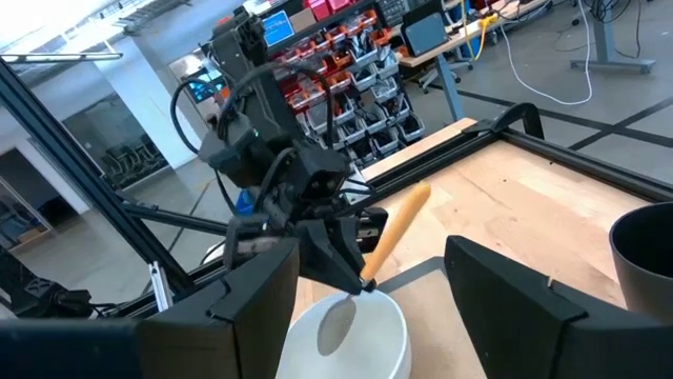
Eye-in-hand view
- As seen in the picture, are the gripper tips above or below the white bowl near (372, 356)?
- above
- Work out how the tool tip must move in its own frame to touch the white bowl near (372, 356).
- 2.9 cm to the right, 26.1 cm down, 20.6 cm forward
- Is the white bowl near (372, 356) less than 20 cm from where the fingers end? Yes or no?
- no
